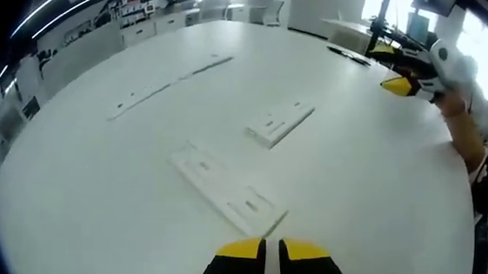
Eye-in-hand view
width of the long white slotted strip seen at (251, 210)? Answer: From the image, the width of the long white slotted strip seen at (251, 210) is estimated at 3.2 centimetres.
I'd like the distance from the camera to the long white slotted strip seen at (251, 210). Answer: From the viewpoint of this photo, the long white slotted strip seen at (251, 210) is 15.3 centimetres away.
